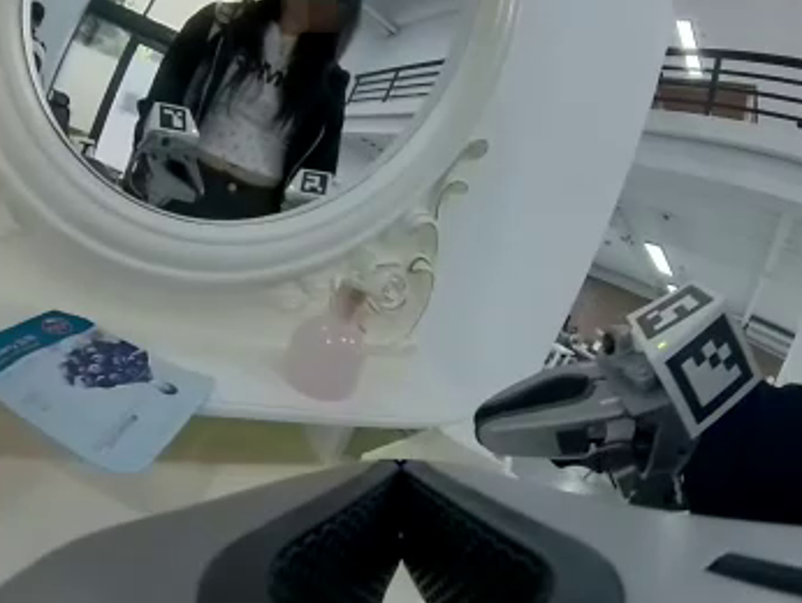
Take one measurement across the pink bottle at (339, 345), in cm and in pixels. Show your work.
True size ≈ 6.9 cm
Endpoints: (300, 325), (364, 358)
Size in pixels = √((364 − 300)² + (358 − 325)²) = 72 px
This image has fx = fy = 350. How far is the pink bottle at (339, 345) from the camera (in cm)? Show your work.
Distance from the camera = focal length × true size ÷ size in pixels = 350 × 6.9 ÷ 72 = 33.5 cm
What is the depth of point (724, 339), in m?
0.167
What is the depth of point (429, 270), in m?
0.462
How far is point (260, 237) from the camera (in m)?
0.314
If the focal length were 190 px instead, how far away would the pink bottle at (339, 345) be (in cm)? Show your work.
Distance from the camera = focal length × true size ÷ size in pixels = 190 × 6.9 ÷ 72 = 18.2 cm
